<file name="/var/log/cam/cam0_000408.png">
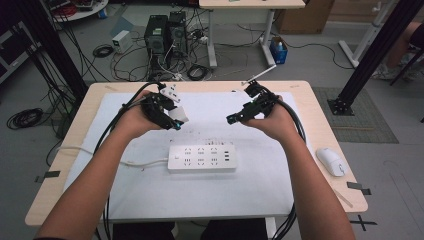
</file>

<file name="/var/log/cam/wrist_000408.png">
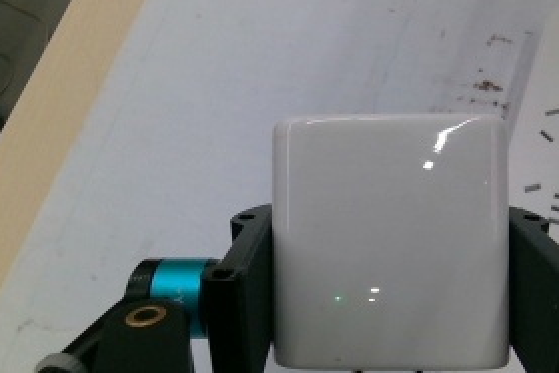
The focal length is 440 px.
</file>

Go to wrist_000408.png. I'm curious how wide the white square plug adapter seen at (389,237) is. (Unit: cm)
4.7
